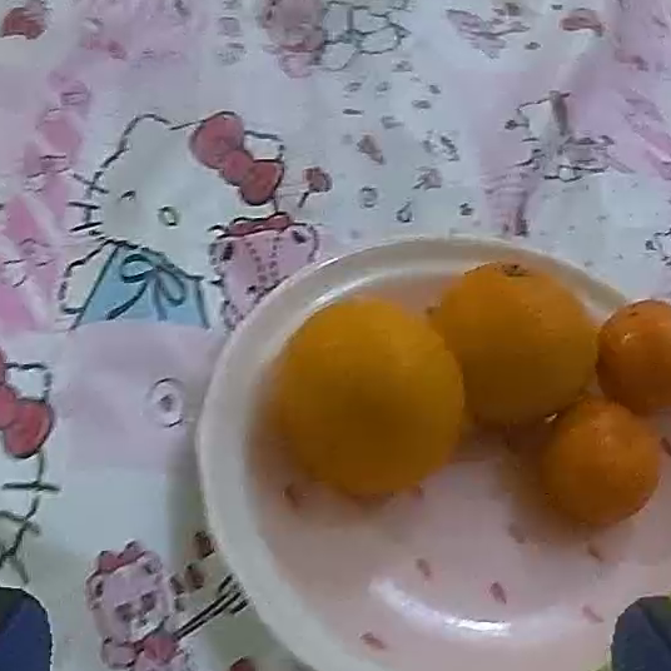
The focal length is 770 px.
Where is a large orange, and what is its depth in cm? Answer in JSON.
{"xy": [369, 388], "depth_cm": 23.0}
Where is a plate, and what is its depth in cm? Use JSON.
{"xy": [452, 609], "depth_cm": 24.5}
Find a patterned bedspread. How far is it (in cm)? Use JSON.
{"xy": [182, 38], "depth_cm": 39.3}
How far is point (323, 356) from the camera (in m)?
0.235
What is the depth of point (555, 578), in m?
0.255
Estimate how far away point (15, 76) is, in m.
0.345
